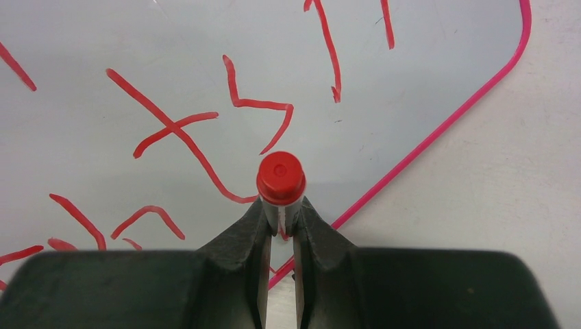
Query: Estimate the camera's range to pixel x=357, y=74.
Result: 15.3 cm
Query: Depth of pixel x=326, y=20 from the viewer?
Result: 13.7 cm
Query: Distance of pixel x=408, y=169 from the lens?
Result: 20.2 cm
Query: I want to know how far pixel x=332, y=19 is from pixel x=357, y=74.
Result: 3.0 cm
Query: Give the depth of pixel x=427, y=158 relative to the camera.
Result: 20.0 cm
Query: From the camera, how far is pixel x=403, y=142?
Result: 18.1 cm
Query: the camera and pixel x=171, y=170 less than 7.1 cm apart? Answer yes or no.
Result: No
Query: Give me the range from the camera to pixel x=332, y=19.
Result: 13.8 cm
